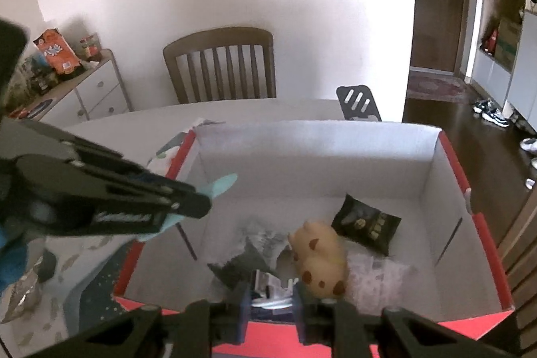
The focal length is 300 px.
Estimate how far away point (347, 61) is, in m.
1.07
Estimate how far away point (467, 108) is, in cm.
193.8
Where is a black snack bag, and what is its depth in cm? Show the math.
Position in the image: (366, 223)
Edges: (358, 243), (373, 207)
Apparent size = √((373 - 358)² + (243 - 207)²) = 39 px
Real size ≈ 4.3 cm
Depth = focal length × real size / apparent size = 300 × 4.3 / 39 = 33.1 cm
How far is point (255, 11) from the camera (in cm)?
94.5
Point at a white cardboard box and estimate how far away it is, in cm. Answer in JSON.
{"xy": [432, 185], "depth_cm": 30.6}
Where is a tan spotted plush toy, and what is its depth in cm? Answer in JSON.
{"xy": [320, 257], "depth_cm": 26.5}
